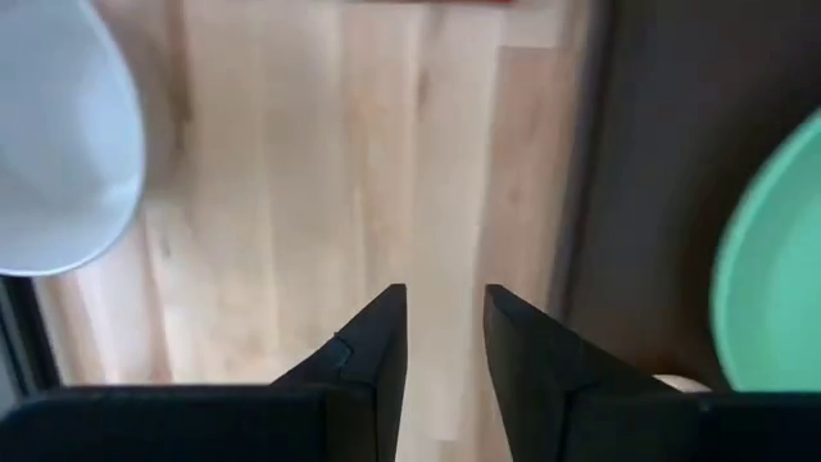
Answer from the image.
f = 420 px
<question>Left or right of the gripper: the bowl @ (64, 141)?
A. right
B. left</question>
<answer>B. left</answer>
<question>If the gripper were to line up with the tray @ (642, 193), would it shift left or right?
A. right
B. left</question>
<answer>A. right</answer>
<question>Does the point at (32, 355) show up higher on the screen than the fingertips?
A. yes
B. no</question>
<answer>B. no</answer>
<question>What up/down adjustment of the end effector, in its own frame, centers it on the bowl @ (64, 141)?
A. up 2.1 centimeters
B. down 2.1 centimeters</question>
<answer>A. up 2.1 centimeters</answer>
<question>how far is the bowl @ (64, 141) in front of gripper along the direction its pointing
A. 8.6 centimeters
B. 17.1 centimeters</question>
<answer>B. 17.1 centimeters</answer>
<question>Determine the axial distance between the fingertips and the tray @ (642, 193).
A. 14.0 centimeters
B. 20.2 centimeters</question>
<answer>A. 14.0 centimeters</answer>
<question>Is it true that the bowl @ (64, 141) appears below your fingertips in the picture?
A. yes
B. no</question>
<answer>B. no</answer>
